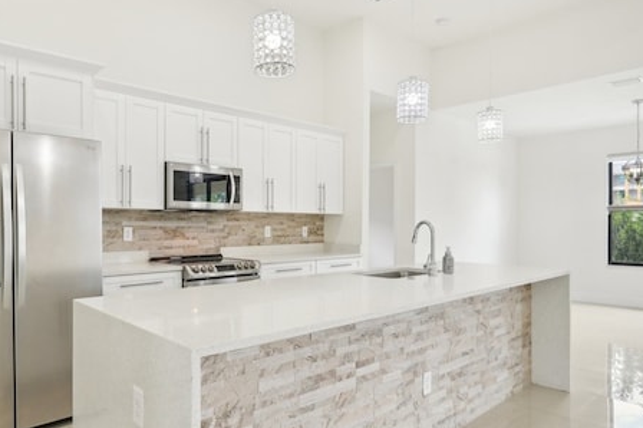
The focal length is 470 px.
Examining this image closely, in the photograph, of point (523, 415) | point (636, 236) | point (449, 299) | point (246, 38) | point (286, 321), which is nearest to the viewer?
point (286, 321)

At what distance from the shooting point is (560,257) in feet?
26.2

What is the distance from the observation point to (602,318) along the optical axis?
21.4ft

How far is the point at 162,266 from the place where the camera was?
11.8ft

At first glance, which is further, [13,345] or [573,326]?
[573,326]

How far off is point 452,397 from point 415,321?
0.63m

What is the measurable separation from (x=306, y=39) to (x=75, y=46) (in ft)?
8.84

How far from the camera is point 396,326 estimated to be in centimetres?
249

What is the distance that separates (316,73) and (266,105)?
917 mm

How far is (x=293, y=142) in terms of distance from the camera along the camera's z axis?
5002 millimetres

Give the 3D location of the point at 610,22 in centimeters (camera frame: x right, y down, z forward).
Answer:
(283, -189, 496)

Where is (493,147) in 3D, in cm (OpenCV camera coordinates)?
(269, -105, 775)

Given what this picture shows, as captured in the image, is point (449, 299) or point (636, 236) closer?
point (449, 299)

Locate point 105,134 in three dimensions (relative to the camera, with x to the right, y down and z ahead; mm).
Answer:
(-1672, -615, 3519)

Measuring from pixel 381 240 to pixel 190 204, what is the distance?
10.7ft

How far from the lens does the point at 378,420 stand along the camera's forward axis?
92.3 inches

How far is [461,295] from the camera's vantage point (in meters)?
2.33

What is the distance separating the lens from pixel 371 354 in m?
2.32

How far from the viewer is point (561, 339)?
3683mm

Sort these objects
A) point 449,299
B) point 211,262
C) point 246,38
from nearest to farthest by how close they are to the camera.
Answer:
1. point 449,299
2. point 211,262
3. point 246,38

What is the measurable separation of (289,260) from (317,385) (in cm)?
237

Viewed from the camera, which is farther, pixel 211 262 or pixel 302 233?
pixel 302 233

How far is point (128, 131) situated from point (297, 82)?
238 cm
